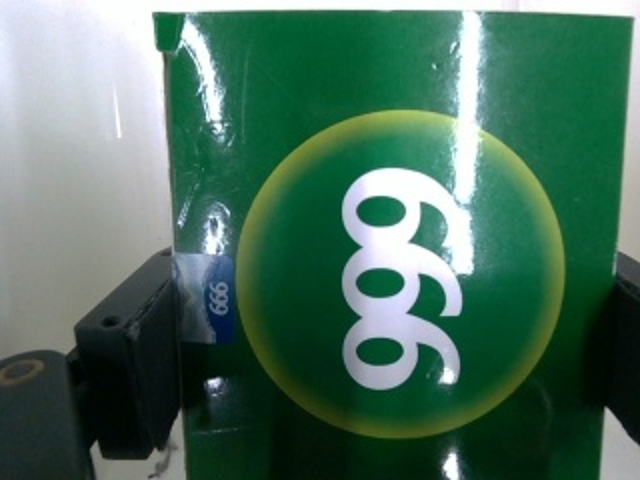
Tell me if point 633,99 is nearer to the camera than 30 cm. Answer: yes
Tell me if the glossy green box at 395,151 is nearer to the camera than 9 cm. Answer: yes
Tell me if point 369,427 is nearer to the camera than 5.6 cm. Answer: no
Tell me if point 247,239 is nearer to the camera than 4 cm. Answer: no
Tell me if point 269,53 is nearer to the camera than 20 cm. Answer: yes
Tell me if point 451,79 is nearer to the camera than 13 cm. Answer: yes
